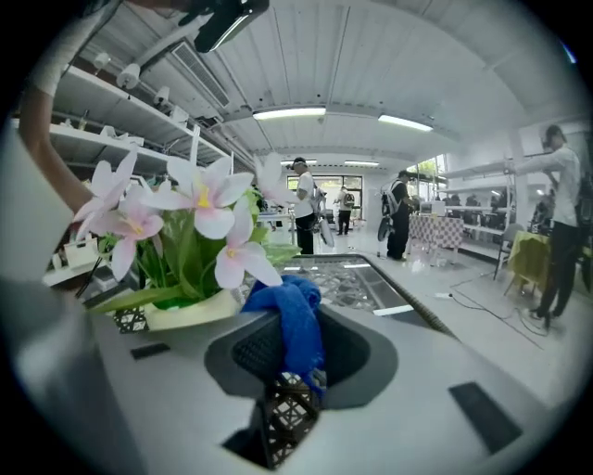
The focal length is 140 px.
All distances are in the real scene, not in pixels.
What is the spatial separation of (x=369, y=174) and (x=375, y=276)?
5704 mm

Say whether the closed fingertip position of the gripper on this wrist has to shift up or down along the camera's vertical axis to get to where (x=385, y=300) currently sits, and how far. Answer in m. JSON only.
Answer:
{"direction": "down", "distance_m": 0.057}

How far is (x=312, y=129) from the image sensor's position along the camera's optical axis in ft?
9.894

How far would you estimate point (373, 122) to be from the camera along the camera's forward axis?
2487 mm

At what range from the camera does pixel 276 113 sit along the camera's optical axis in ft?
6.166

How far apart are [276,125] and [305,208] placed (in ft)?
8.440

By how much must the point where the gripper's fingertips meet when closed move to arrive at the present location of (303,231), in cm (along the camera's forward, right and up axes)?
(169.9, 3.0, 10.8)

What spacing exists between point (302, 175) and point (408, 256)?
7.831ft

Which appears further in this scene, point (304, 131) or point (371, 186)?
point (371, 186)

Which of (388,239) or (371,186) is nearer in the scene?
(388,239)

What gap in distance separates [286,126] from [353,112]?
159.0 centimetres

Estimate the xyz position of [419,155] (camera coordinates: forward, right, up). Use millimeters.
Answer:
(3609, 4061, 2779)

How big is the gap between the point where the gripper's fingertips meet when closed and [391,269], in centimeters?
220.9

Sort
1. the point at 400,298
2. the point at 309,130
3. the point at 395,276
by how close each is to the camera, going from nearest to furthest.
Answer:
1. the point at 400,298
2. the point at 395,276
3. the point at 309,130

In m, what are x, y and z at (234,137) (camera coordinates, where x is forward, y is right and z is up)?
(2.612, -1.503, 2.205)

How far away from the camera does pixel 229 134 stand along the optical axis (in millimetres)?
2416

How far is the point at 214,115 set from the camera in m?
1.711

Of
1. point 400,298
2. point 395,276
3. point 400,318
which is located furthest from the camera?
point 395,276

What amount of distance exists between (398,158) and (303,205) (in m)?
4.547

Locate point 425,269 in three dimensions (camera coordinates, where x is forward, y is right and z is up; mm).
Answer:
(1671, 1857, -505)

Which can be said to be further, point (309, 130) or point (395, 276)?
point (309, 130)

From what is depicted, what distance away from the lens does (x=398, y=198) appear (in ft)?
6.258

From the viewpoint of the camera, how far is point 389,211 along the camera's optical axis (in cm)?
204.3

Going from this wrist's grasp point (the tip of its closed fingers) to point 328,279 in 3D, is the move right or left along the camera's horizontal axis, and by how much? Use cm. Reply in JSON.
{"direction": "right", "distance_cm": 6.8}

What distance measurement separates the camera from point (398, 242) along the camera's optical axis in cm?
203.4

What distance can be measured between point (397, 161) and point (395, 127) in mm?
2054

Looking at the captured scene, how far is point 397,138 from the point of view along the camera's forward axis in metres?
2.953
